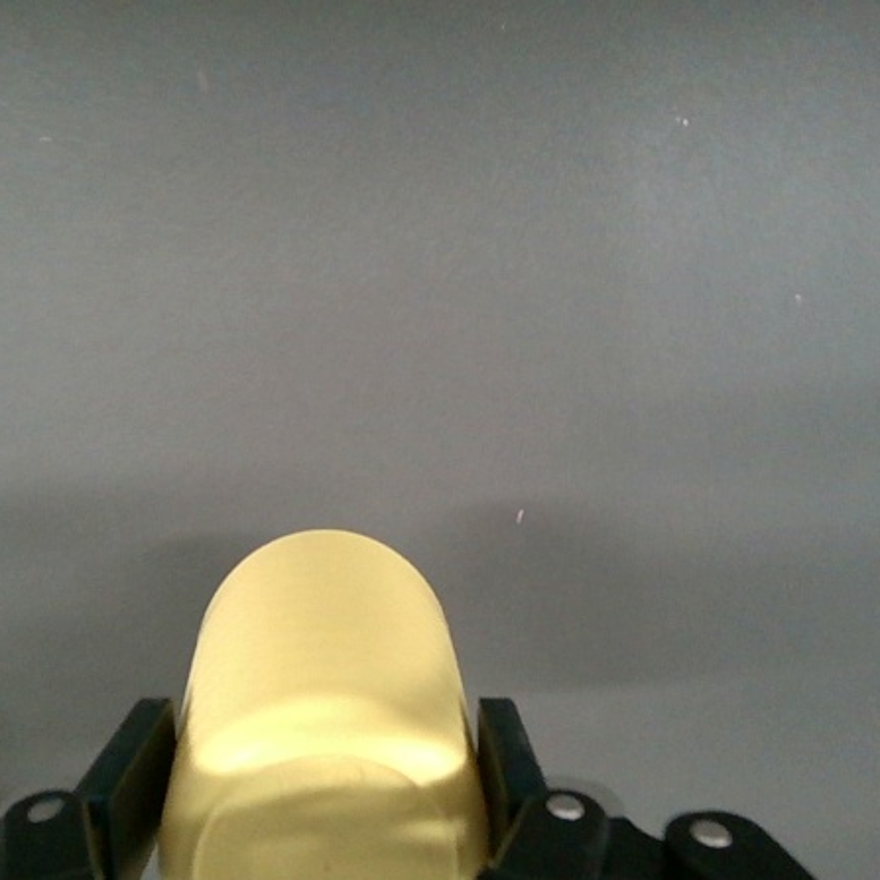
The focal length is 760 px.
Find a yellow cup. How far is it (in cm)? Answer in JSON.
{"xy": [325, 812], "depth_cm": 12.2}
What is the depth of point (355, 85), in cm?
27.8
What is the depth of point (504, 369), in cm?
30.0
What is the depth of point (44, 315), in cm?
29.4
